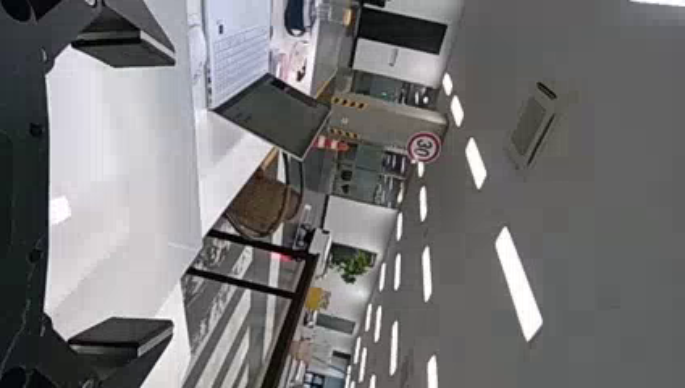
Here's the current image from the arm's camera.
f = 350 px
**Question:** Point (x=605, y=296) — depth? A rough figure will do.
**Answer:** 217 centimeters

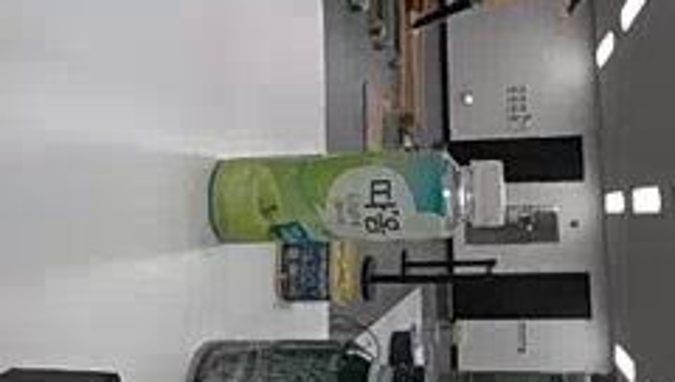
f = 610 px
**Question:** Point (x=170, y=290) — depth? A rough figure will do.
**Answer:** 35 centimeters

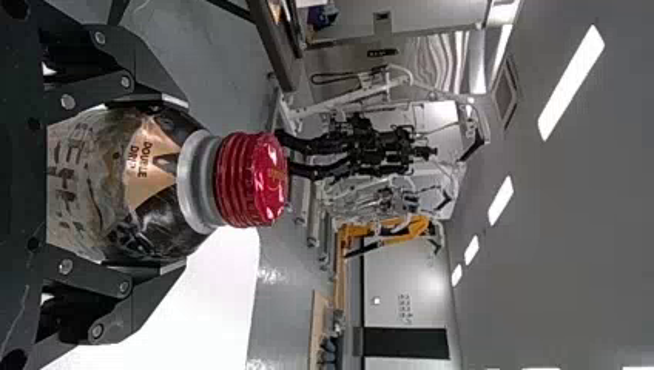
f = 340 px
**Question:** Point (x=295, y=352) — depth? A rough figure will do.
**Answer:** 340 centimeters

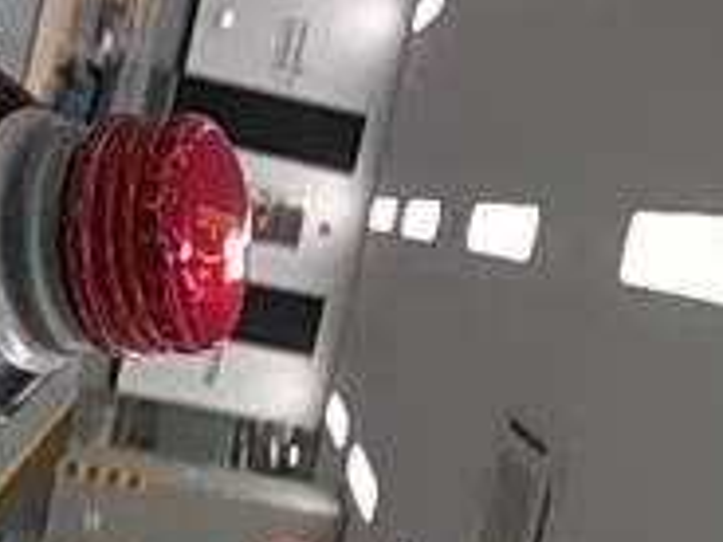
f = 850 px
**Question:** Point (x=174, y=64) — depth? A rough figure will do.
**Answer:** 955 centimeters

